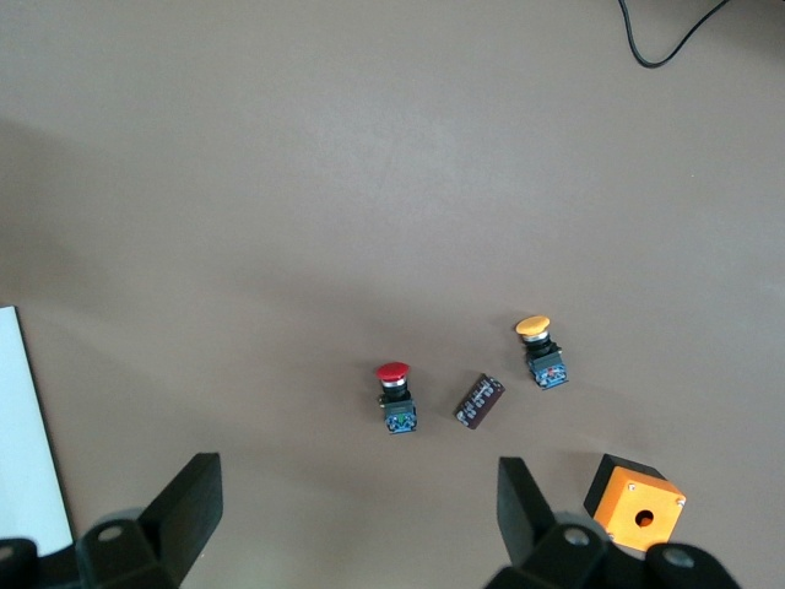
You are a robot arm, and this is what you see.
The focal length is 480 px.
TCP to the red-capped button at (394, 371) along tool axis - 37.9cm
required lateral move for the red-capped button at (394, 371) - right
